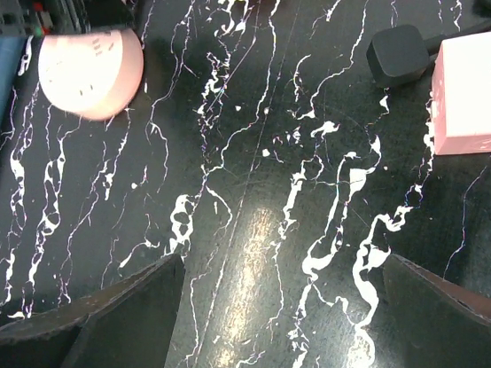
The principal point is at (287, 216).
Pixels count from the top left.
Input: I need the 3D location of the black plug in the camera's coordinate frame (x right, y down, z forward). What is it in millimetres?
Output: [74, -109, 230]
